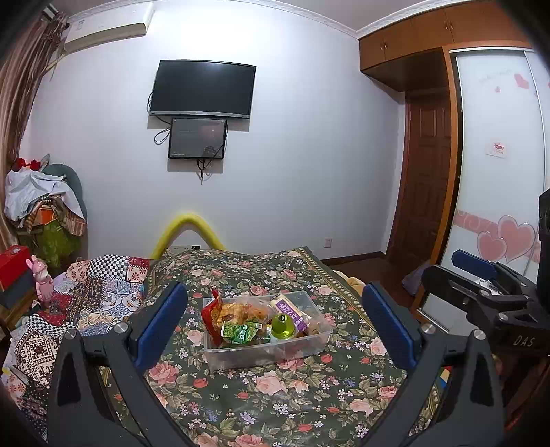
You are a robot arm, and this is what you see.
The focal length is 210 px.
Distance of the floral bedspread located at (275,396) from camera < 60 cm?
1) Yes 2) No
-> 1) Yes
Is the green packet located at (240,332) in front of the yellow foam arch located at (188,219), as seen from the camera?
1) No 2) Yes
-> 2) Yes
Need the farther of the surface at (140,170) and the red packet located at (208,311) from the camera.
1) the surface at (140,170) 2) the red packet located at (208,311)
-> 1) the surface at (140,170)
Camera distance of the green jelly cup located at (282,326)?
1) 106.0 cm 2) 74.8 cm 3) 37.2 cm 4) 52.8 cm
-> 3) 37.2 cm
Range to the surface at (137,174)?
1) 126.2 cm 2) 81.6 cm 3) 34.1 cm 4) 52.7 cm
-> 1) 126.2 cm
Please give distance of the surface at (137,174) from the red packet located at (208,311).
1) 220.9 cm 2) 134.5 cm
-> 2) 134.5 cm
